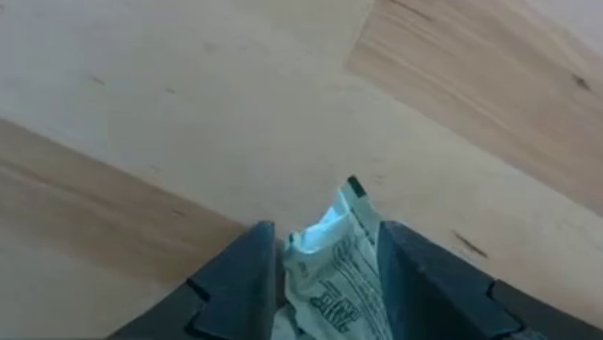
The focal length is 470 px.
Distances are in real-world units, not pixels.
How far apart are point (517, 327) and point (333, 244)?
0.046m

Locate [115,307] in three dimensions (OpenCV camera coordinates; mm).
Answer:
(-37, 27, 93)

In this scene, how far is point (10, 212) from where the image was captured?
0.087 meters

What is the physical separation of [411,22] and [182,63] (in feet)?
0.183

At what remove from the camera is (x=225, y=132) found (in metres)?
0.100

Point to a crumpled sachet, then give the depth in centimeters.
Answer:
[329, 276], 10.3 centimeters

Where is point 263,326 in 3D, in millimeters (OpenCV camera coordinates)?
(-7, 28, 86)

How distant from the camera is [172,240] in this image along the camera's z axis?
96 mm

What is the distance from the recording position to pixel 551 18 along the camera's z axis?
5.04 inches

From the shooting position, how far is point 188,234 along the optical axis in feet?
0.320

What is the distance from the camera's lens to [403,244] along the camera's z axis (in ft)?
0.303

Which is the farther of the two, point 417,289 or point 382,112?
point 382,112

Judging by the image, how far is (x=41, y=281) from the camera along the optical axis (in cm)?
8.9

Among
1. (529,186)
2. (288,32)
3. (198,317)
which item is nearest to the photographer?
(198,317)

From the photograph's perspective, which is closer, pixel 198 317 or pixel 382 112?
pixel 198 317

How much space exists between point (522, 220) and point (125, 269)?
99 mm

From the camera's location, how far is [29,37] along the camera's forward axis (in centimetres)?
8.8
